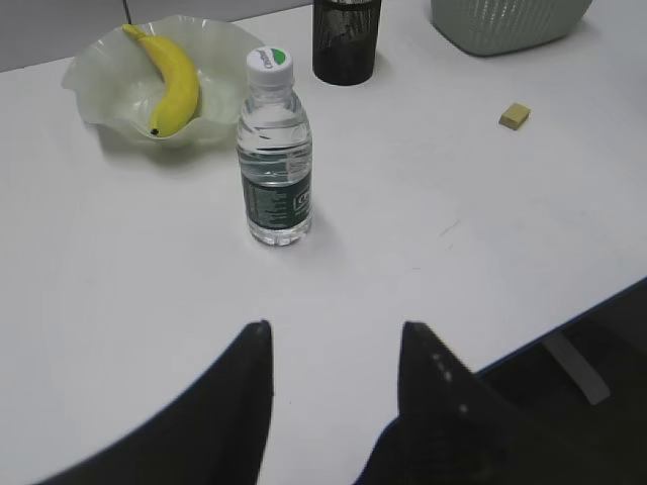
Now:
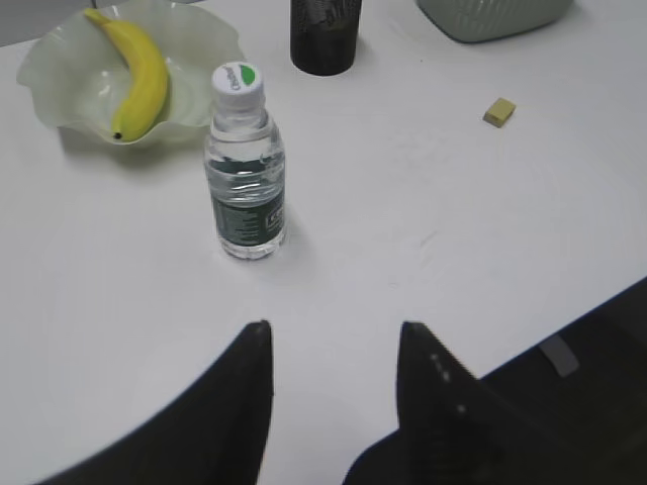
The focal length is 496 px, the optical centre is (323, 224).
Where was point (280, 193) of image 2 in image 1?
[308, 175]
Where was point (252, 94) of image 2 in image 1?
[283, 72]
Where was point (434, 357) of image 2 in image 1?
on the gripper
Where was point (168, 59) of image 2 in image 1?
[199, 70]
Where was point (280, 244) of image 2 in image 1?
[306, 231]
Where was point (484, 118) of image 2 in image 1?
[500, 121]
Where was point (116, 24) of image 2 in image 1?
[151, 38]
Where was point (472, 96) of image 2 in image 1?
[487, 102]
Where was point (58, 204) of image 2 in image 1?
[96, 196]
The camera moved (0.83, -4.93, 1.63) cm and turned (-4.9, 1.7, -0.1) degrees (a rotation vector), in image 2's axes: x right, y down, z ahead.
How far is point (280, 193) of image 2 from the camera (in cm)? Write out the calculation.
Same point in image 1: (308, 175)
Lens distortion: small
Without the rotation = (308, 175) rotated by (4.9, -1.7, 0.1) degrees = (293, 132)
Shift in y = 132 − 193 = -61 px
Pixels from centre = 132 − 224 = -92 px
Depth = (focal length × move down − pixels from centre × move ahead) / shift = (496 × (-4.93) − (-92) × 1.63) / (-61) = (-2445.28 − (-149.96)) / (-61) = -2295.32 / (-61) = 37.6 cm
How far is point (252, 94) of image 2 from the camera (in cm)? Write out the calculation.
Same point in image 1: (283, 72)
Lens distortion: small
Without the rotation = (283, 72) rotated by (4.9, -1.7, 0.1) degrees = (267, 24)
Shift in y = 24 − 94 = -70 px
Pixels from centre = 24 − 224 = -200 px
Depth = (focal length × move down − pixels from centre × move ahead) / shift = (496 × (-4.93) − (-200) × 1.63) / (-70) = (-2445.28 − (-326)) / (-70) = -2119.28 / (-70) = 30.3 cm
